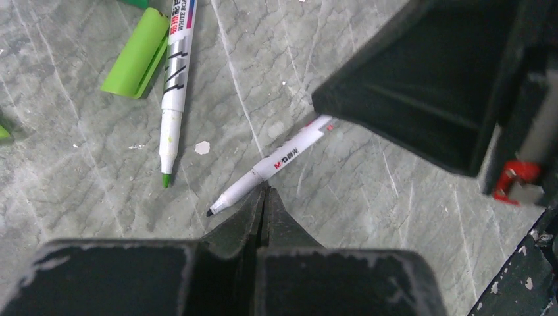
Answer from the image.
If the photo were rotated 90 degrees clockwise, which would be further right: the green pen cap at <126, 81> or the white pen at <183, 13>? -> The white pen
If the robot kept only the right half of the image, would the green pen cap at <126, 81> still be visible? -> No
